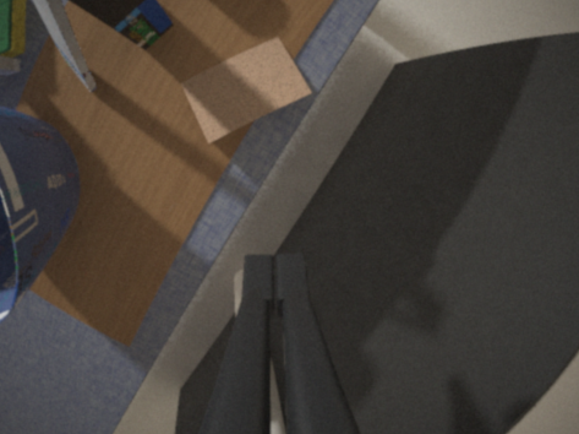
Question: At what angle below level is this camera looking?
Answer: 68°

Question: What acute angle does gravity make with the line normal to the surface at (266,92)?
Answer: 21°

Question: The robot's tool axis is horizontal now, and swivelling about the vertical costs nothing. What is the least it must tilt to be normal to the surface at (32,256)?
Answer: 4°

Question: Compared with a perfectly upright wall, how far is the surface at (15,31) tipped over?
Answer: 1°

